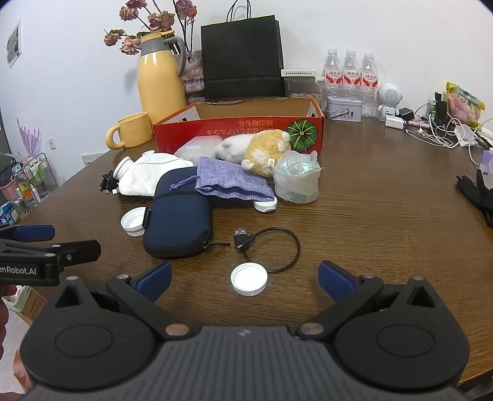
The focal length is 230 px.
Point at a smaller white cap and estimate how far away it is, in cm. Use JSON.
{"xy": [249, 277], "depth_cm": 18.4}
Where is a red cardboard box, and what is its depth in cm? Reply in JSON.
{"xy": [300, 117], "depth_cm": 35.8}
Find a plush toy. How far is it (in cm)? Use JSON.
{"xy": [267, 145], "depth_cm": 29.0}
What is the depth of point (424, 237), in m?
0.20
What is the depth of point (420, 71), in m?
0.52
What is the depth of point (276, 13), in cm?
56.1
